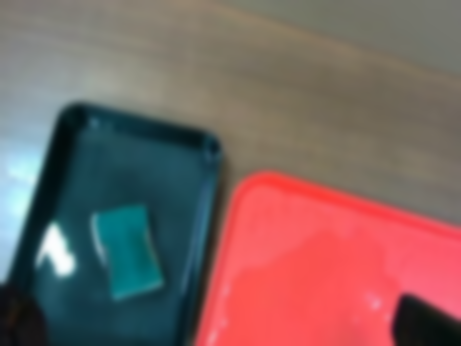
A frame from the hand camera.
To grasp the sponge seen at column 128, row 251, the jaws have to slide left.
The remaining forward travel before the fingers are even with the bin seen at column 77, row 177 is 30 centimeters.
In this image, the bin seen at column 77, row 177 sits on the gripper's left.
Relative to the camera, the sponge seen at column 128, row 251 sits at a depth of 37 centimeters.
